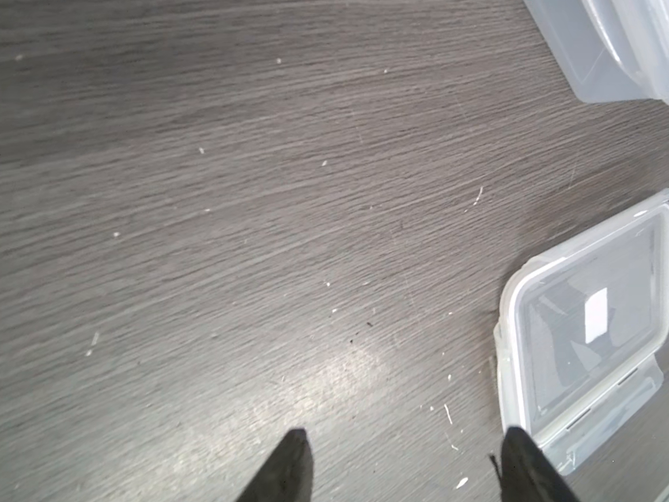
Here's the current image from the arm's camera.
Looking at pixel (215, 295) and the white sticker at (591, 312), the camera sits closer to pixel (215, 295).
Pixel (455, 397) appears at a camera distance of 252 millimetres.
Pixel (176, 188) lies at roughly 172 millimetres from the camera.
The 3D distance between pixel (215, 295) and the white sticker at (591, 312) comes to 287 millimetres.
Looking through the camera, pixel (79, 339) is about 171 millimetres away.
The picture puts pixel (299, 140) at a depth of 186 millimetres.
The estimated depth of pixel (51, 27) from the camera is 150 millimetres.
